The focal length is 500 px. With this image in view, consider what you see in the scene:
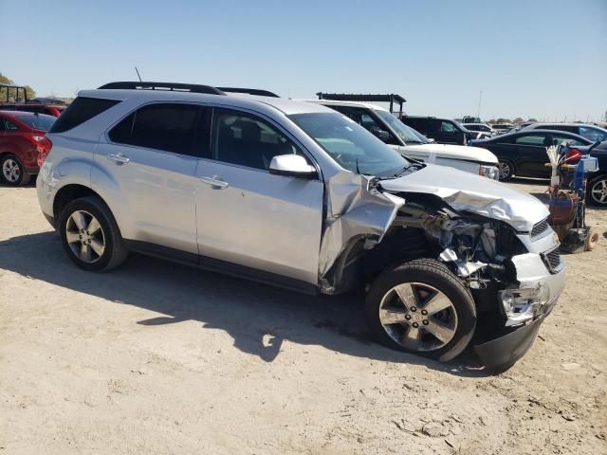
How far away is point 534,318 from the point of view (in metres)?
3.53

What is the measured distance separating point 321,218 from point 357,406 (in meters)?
1.37

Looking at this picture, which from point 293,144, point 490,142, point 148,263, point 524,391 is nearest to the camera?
point 524,391

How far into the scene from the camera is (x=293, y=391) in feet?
10.6

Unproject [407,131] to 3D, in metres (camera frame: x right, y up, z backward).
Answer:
(1.89, 1.75, -9.04)

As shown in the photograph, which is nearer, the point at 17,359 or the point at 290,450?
the point at 290,450

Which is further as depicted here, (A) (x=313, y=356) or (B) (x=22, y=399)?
(A) (x=313, y=356)

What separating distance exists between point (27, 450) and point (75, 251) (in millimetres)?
2818

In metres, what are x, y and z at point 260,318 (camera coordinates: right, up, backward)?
(-0.37, -0.78, -4.25)

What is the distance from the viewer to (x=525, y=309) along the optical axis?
3512 millimetres

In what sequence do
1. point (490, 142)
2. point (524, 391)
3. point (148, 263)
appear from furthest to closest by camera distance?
point (490, 142) > point (148, 263) > point (524, 391)

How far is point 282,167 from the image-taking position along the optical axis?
3617 mm

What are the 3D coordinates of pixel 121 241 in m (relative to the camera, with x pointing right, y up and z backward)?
(-1.78, -0.13, -4.86)

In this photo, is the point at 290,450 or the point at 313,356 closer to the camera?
the point at 290,450

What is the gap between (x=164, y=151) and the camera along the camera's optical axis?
4508mm

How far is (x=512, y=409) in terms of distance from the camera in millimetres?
3166

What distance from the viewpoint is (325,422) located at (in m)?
2.94

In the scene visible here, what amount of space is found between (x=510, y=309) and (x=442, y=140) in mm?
15766

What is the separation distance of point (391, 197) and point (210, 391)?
181 centimetres

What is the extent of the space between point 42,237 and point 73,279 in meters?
1.81

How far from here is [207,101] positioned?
4422mm

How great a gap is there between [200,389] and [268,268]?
1.19m

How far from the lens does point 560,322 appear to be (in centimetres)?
451
